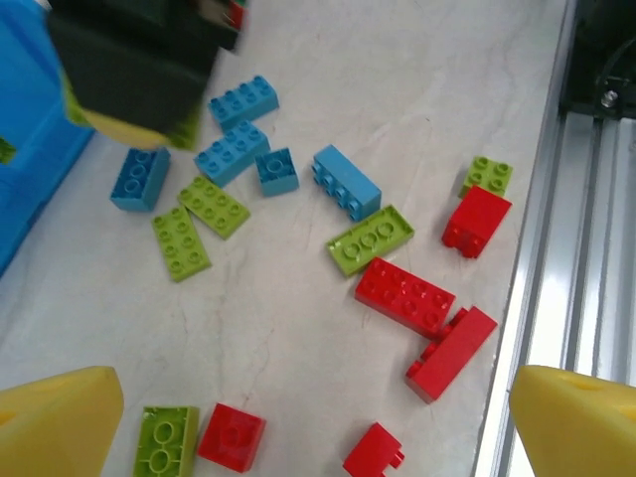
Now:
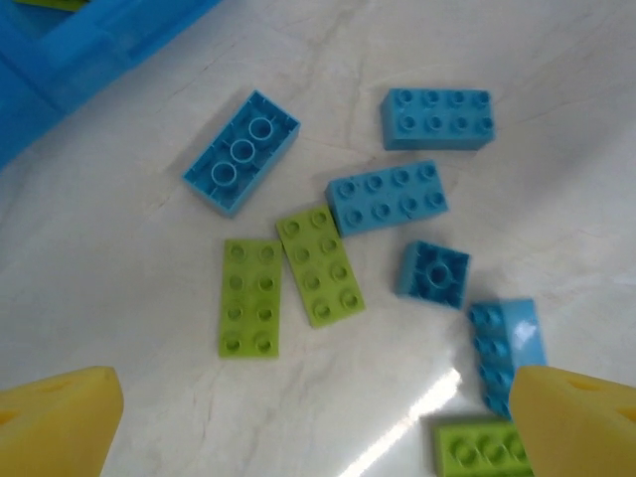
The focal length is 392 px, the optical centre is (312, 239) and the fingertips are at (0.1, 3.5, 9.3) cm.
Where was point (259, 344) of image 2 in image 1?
[193, 259]
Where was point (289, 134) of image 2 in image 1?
[158, 152]
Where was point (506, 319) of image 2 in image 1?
[322, 163]
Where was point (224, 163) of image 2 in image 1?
[129, 181]
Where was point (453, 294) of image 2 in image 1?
[290, 170]
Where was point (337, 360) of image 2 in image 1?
[249, 249]
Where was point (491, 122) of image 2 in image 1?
[267, 85]
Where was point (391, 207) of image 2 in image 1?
[230, 151]
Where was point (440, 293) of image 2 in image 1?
[282, 173]
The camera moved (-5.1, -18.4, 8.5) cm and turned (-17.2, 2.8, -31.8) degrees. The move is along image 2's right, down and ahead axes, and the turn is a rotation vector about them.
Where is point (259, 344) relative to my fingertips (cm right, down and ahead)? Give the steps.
In image 1: (193, 259)
Lens distortion: small
With the camera's turn undone = (193, 259) rotated by (17.2, -2.8, 31.8) degrees = (207, 67)
Shift in y = 67 - 344 = -277 px
Pixels from centre = 67 - 239 = -172 px
Depth = (focal length * move down - pixels from centre * move ahead) / shift = (392 * (-18.4) - (-172) * 8.5) / (-277) = (-7212.8 - (-1462)) / (-277) = -5750.8 / (-277) = 20.8 cm
Right of the camera = (x - centre x) * depth / focal length = (259 - 312) * 20.8 / 392 = -2.8 cm
Down from the camera = (y - centre y) * depth / focal length = (344 - 239) * 20.8 / 392 = 5.6 cm
Offset = (right, down, depth) - fingertips = (-2.8, 5.6, 20.8) - (0.1, 3.5, 9.3) = (-2.9, 2.1, 11.5) cm
Between the fingers? no
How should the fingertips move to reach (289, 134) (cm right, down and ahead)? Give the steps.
In image 1: (158, 152)
Lens distortion: small
With the camera's turn undone = (158, 152) rotated by (17.2, -2.8, 31.8) degrees = (228, -73)
Shift in y = -73 - 134 = -207 px
Pixels from centre = -73 - 239 = -312 px
Depth = (focal length * move down - pixels from centre * move ahead) / shift = (392 * (-18.4) - (-312) * 8.5) / (-207) = (-7212.8 - (-2652)) / (-207) = -4560.8 / (-207) = 22.0 cm
Right of the camera = (x - centre x) * depth / focal length = (289 - 312) * 22.0 / 392 = -1.3 cm
Down from the camera = (y - centre y) * depth / focal length = (134 - 239) * 22.0 / 392 = -5.9 cm
Offset = (right, down, depth) - fingertips = (-1.3, -5.9, 22.0) - (0.1, 3.5, 9.3) = (-1.4, -9.4, 12.7) cm
Between the fingers? no
